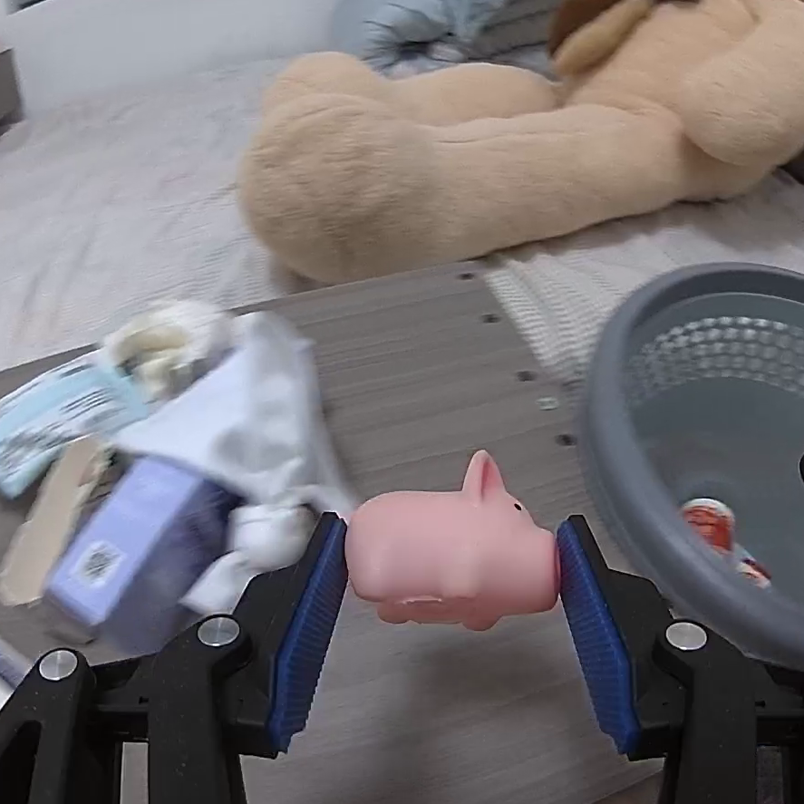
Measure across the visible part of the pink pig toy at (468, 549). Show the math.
Real size ≈ 3.9 cm
Edges: (360, 598), (533, 521)
Apparent size = √((533 − 360)² + (598 − 521)²) = 189 px
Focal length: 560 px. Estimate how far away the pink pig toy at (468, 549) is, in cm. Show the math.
Distance = focal length × real size / apparent size = 560 × 3.9 / 189 = 11.6 cm
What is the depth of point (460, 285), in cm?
34.8
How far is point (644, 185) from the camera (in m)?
0.57
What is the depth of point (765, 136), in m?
0.48
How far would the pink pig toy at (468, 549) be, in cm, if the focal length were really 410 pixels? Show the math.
Distance = focal length × real size / apparent size = 410 × 3.9 / 189 = 8.5 cm
